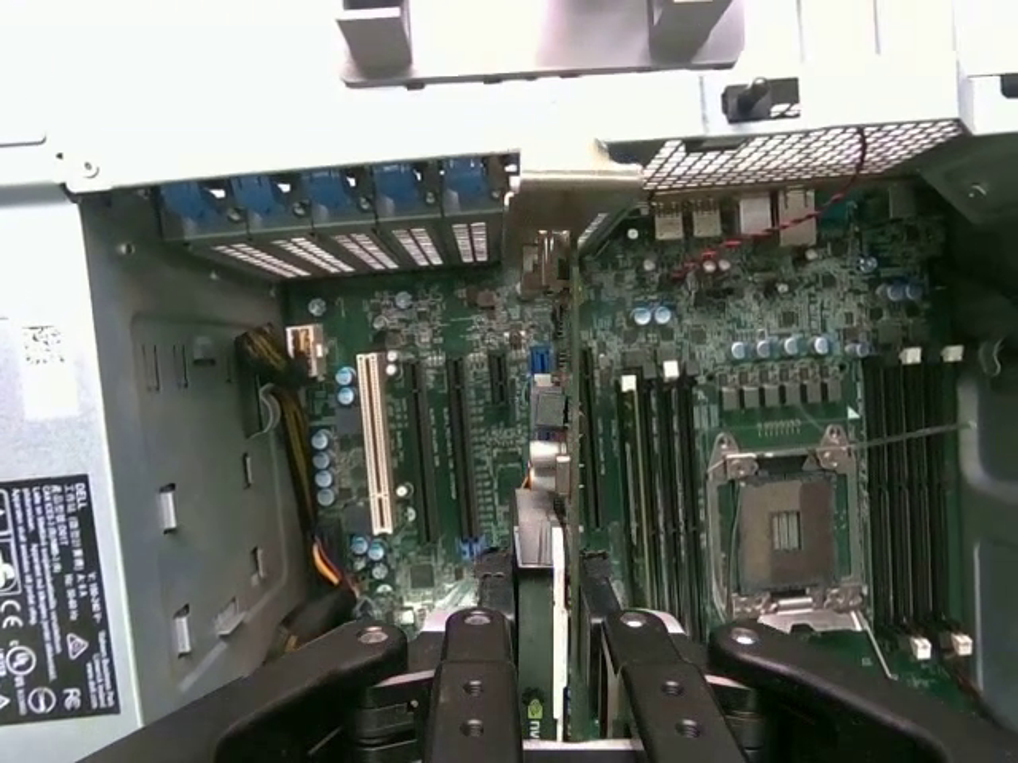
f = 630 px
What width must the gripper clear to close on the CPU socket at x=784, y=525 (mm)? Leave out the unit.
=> 75
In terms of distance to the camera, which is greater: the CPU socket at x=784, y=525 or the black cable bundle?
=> CPU socket
